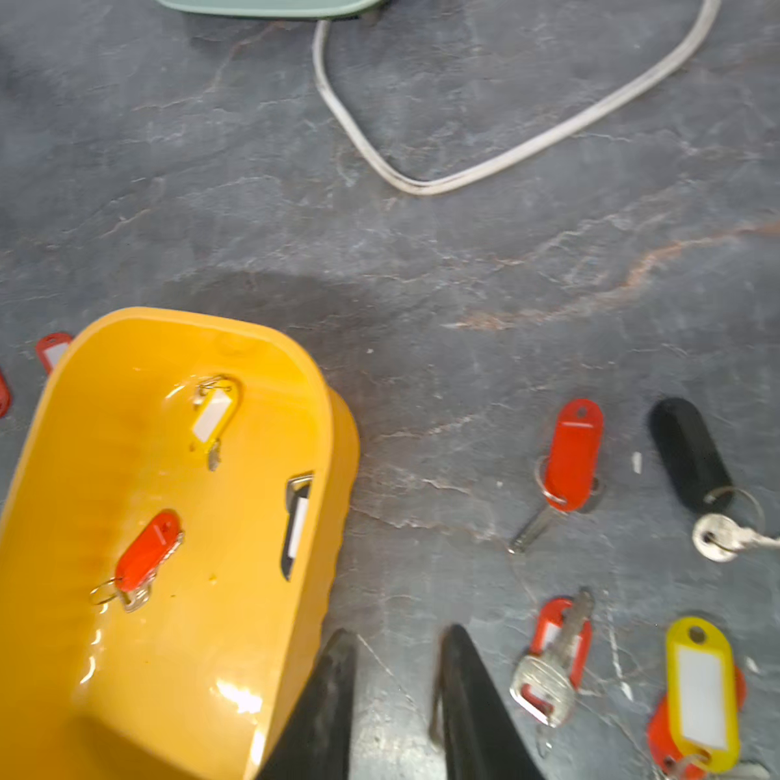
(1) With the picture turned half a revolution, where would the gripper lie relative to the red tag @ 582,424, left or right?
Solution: Right
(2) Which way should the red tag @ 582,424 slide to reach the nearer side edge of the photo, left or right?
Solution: Right
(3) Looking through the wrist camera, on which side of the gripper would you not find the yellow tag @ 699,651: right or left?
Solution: Left
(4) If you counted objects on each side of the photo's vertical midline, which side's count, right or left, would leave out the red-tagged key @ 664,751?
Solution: Left
